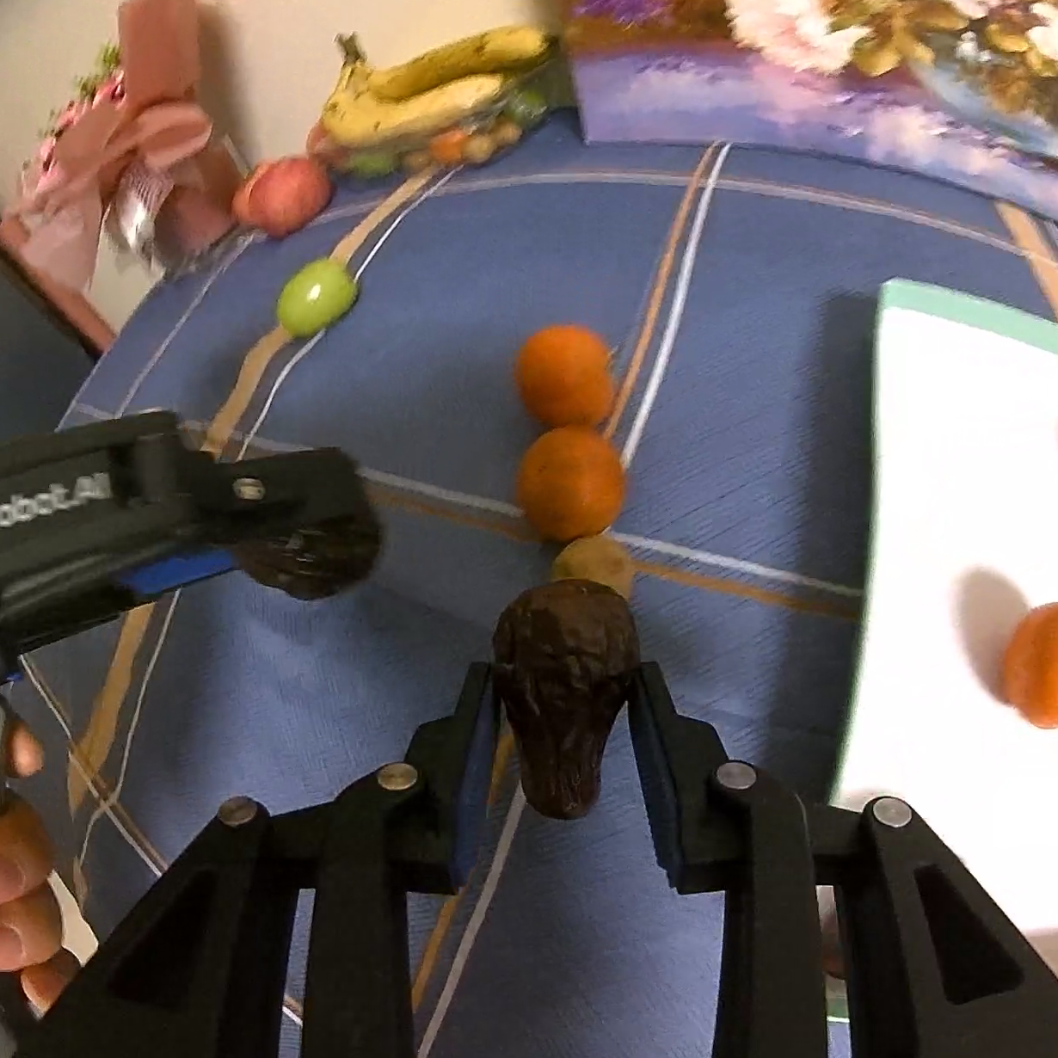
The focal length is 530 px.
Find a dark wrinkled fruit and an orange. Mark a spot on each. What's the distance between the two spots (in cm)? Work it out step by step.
Dark wrinkled fruit: at (568, 655), depth ~ 10.6 cm
Orange: at (572, 481), depth ~ 15.5 cm
Difference across the image ~ 4.1 cm
Depth difference = 15.5 - 10.6 = 4.9 cm
Straight-line distance = sqrt(difference across the image**2 + depth difference**2) = sqrt(4.1**2 + 4.9**2) = 6.4 cm
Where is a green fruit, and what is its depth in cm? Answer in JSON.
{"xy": [319, 294], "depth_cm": 24.9}
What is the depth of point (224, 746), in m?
0.176
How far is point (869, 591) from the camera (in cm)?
11.6
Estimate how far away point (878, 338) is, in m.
0.142
